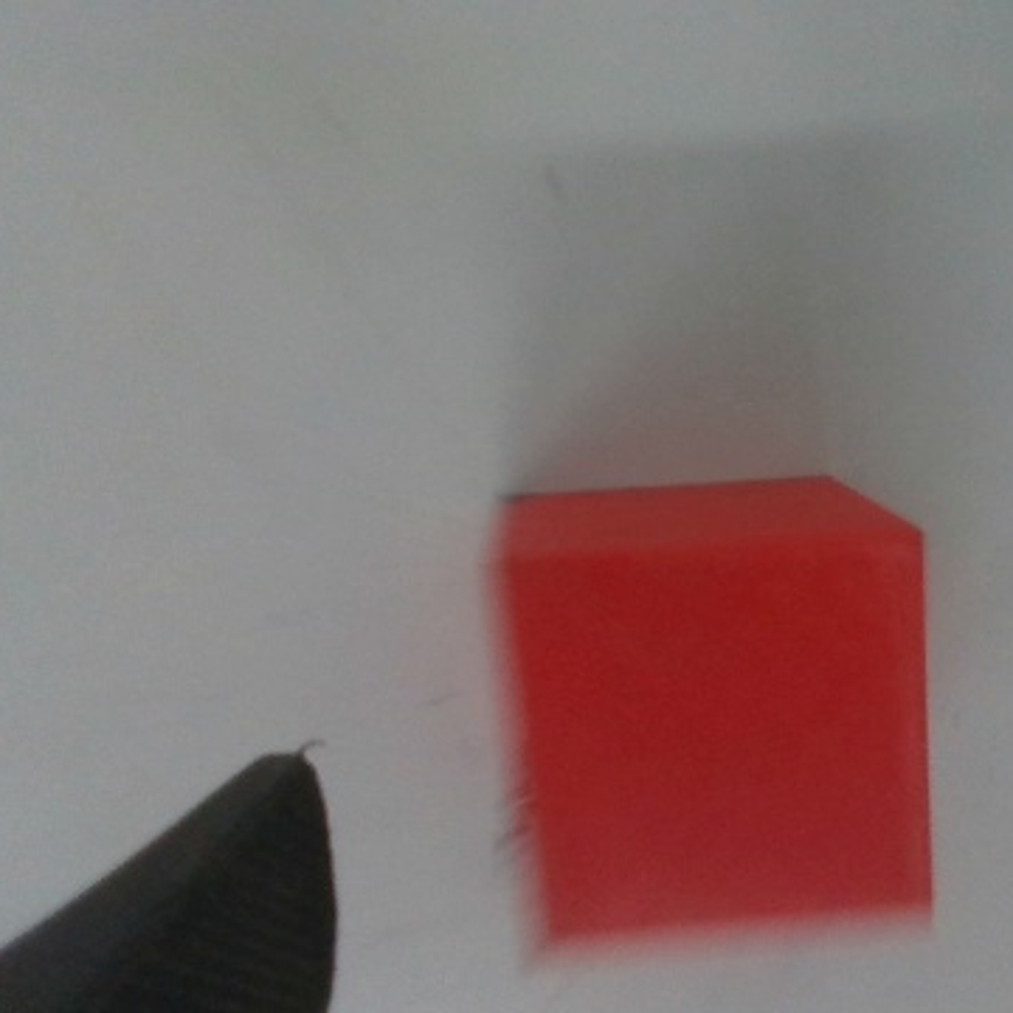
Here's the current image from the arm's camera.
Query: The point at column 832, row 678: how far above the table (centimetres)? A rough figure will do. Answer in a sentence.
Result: Its height is 4 cm.
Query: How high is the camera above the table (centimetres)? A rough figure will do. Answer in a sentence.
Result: It's 19 cm up.
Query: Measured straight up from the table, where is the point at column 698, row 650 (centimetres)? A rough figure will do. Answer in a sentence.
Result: Its height is 4 cm.
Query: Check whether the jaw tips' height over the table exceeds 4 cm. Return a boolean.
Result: True
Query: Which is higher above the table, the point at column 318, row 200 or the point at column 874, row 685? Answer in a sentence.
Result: The point at column 874, row 685 is higher.
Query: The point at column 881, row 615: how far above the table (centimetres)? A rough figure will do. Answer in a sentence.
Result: It's 4 cm up.
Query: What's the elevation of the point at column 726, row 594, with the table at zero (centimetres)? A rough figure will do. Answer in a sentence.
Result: Its height is 4 cm.
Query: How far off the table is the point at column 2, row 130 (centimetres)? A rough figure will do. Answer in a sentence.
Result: Its height is 0 cm.
